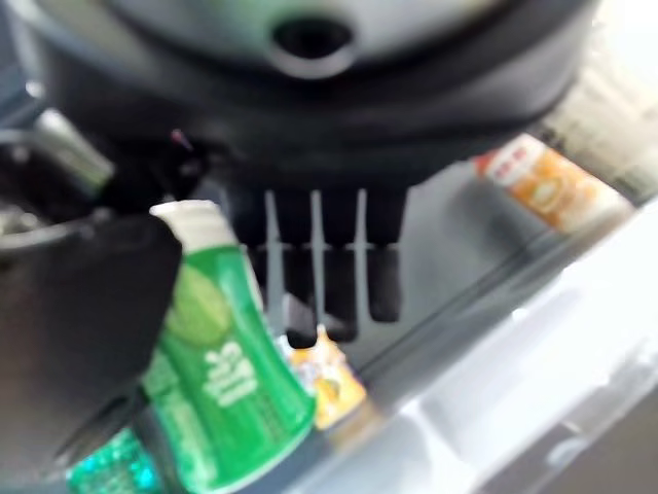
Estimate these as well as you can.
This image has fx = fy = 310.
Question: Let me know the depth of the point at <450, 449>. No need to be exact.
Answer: 5 in

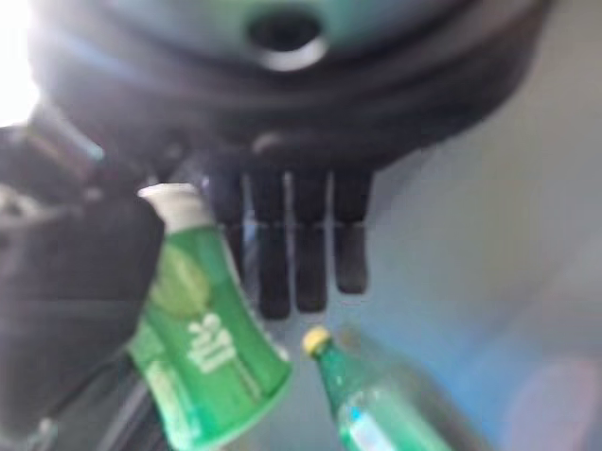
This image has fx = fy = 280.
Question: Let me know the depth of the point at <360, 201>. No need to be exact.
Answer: 4 in

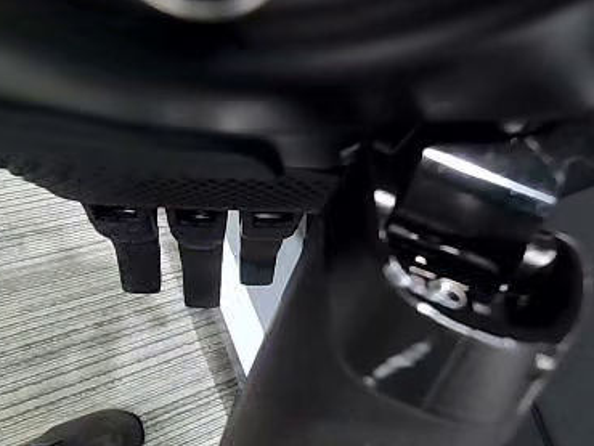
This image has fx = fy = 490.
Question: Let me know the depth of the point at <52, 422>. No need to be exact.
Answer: 21 in

